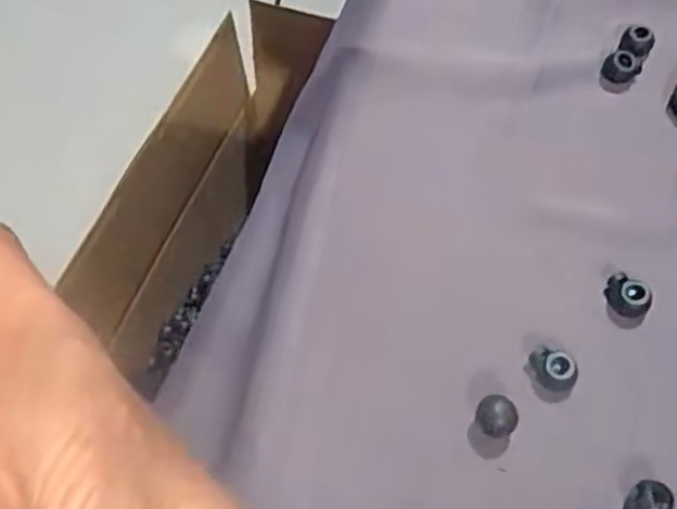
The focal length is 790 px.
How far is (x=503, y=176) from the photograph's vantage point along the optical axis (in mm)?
358

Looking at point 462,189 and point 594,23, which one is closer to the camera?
point 462,189

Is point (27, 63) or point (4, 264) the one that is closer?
point (4, 264)

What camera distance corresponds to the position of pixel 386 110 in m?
0.38

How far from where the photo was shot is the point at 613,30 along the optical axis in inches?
15.53

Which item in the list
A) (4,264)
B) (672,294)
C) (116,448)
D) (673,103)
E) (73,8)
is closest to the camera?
(116,448)

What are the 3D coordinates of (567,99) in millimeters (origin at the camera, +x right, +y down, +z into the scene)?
(112, -76, 380)

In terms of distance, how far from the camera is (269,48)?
753mm

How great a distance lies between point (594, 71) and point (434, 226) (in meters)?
0.12

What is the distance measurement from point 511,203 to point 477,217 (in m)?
0.02

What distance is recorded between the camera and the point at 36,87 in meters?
1.20

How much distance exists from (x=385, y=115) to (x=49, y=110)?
3.146 ft

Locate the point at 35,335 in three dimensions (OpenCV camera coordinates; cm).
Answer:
(-9.9, 2.7, 26.1)

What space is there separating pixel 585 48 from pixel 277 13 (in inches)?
15.37

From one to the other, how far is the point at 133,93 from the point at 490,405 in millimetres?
1030

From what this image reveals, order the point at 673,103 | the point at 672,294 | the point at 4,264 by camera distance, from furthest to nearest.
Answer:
the point at 673,103, the point at 672,294, the point at 4,264

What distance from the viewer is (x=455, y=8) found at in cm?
40.1

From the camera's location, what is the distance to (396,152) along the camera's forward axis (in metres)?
0.38

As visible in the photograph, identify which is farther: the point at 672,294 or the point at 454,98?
the point at 454,98

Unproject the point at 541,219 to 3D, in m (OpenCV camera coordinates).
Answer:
(0.091, -0.015, 0.347)

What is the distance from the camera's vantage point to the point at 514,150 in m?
0.36

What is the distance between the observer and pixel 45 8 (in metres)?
1.16

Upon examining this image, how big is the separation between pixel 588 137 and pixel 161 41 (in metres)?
0.95
